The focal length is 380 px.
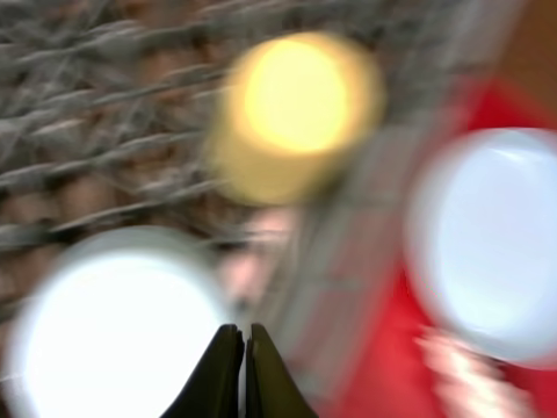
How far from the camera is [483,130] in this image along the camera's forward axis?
332 millimetres

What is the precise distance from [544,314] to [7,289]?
16.14 inches

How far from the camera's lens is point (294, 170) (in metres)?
0.188

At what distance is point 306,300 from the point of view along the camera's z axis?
0.225m

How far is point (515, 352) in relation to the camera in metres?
0.320

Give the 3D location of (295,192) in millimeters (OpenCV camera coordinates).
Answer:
(9, -10, 224)

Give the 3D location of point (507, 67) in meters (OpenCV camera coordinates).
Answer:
(0.202, -0.125, 0.350)

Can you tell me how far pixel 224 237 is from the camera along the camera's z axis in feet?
0.848

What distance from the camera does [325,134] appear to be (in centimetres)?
16.9

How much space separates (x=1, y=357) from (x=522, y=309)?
39.2 cm

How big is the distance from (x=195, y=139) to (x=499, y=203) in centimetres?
25.5

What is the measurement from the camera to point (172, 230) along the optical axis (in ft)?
0.821

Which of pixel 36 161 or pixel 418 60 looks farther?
pixel 418 60

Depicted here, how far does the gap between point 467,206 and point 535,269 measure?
8.5 centimetres

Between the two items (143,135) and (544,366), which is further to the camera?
(544,366)

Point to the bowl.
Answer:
(111, 337)

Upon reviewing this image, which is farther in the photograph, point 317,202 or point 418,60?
point 418,60

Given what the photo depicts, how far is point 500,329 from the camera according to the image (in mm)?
319
